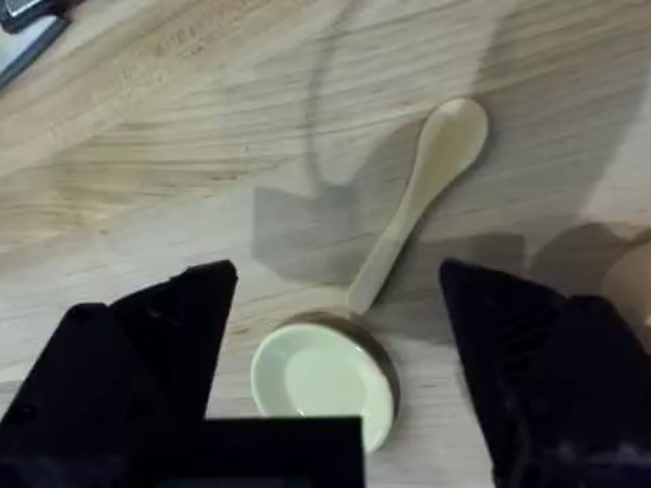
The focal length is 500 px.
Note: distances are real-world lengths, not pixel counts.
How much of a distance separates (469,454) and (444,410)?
1.05 inches

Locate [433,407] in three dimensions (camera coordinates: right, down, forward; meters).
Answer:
(0.053, 0.081, 0.246)

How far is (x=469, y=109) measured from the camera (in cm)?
19.8

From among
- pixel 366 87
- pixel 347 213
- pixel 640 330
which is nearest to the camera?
pixel 640 330

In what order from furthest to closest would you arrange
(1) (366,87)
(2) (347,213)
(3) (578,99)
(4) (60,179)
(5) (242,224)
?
1. (4) (60,179)
2. (5) (242,224)
3. (2) (347,213)
4. (1) (366,87)
5. (3) (578,99)

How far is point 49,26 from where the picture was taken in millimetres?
258

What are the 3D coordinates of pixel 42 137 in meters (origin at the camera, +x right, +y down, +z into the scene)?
(-0.166, -0.063, 0.292)

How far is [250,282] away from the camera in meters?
0.266

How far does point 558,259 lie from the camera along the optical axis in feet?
0.669

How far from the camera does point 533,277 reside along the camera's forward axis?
21.0 centimetres

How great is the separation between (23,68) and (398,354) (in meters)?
0.258

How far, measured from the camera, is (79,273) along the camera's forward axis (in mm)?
314

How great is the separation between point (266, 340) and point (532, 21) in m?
0.188

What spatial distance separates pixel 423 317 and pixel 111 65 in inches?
8.07

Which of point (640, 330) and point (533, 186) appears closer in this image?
point (640, 330)

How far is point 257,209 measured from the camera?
0.825 feet

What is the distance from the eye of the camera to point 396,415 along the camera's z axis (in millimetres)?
250

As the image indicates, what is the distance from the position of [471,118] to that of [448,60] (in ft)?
0.082

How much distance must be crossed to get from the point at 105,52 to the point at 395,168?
16.5cm

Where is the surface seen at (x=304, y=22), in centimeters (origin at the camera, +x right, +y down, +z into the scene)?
(-0.9, -9.7, 21.5)

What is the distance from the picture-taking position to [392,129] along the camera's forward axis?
0.214 meters

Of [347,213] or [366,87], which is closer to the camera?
[366,87]

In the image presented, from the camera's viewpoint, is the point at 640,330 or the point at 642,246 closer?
the point at 640,330
